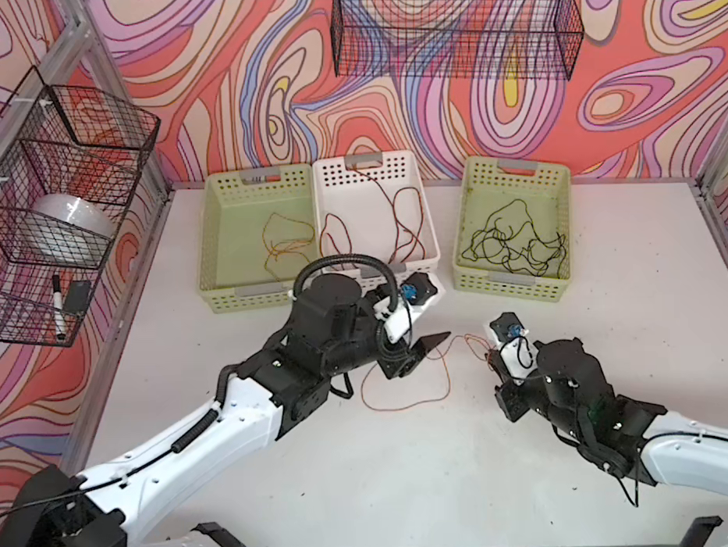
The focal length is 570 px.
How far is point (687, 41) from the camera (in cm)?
105.0
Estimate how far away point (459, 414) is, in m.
0.91
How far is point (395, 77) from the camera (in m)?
1.09
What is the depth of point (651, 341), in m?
1.00
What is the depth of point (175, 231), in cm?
115.6
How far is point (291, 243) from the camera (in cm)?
108.2
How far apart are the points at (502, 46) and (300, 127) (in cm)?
43.1
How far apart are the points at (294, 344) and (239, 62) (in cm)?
64.8
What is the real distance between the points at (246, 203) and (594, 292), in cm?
71.3
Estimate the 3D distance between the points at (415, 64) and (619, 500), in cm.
80.9
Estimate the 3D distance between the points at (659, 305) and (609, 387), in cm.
45.6
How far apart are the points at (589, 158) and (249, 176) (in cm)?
74.4
